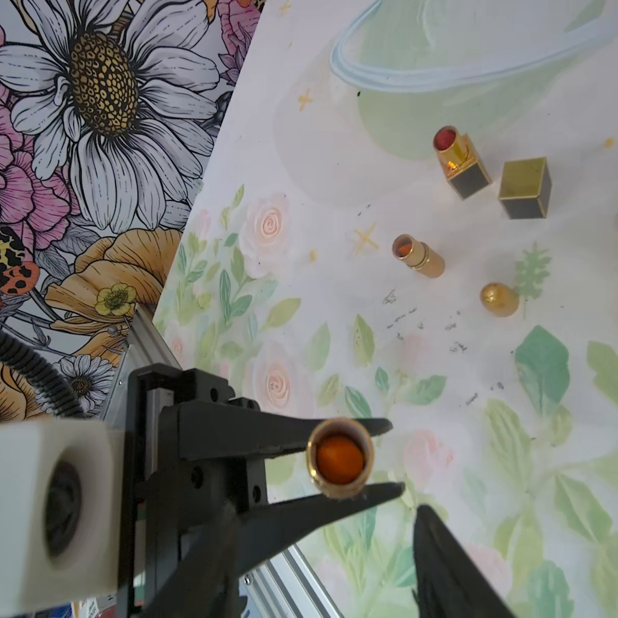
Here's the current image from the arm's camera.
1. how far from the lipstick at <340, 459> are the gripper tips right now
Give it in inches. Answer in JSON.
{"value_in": 0.6}
